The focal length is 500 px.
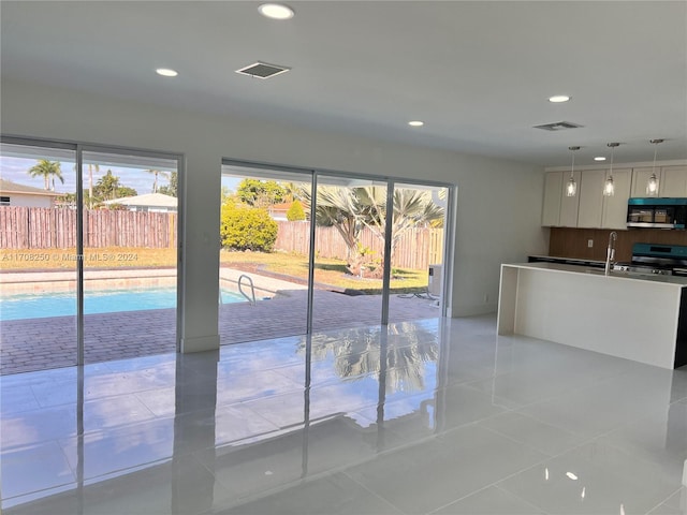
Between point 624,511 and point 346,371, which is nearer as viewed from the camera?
point 624,511

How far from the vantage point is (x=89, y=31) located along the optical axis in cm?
286

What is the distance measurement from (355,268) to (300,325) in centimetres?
114

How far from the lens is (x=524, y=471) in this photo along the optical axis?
2914 mm

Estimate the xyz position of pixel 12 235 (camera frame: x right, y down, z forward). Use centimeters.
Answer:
(-286, -19, 427)

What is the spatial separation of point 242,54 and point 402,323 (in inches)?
185

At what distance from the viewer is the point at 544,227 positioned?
8750 millimetres

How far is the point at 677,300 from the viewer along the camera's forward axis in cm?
514

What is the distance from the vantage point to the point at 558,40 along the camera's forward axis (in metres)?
2.73

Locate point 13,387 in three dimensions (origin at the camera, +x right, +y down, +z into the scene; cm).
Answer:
(-266, 105, 398)

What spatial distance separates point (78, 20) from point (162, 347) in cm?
336

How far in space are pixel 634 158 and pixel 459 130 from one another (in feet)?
10.7

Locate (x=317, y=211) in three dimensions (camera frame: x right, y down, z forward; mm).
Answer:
(-324, -563, 6105)

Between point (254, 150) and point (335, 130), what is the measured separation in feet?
3.20

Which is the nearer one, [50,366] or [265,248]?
[50,366]

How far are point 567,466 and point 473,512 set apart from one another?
0.86 m

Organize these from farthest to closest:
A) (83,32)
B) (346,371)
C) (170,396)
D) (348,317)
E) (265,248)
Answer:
1. (348,317)
2. (265,248)
3. (346,371)
4. (170,396)
5. (83,32)

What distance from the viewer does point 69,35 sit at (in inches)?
115

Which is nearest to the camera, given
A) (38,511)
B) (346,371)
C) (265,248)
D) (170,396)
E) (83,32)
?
(38,511)

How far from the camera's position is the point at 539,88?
3.69 m

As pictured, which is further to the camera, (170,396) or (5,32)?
(170,396)

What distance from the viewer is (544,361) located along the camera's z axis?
5.29 m

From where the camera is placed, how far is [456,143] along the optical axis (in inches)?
251
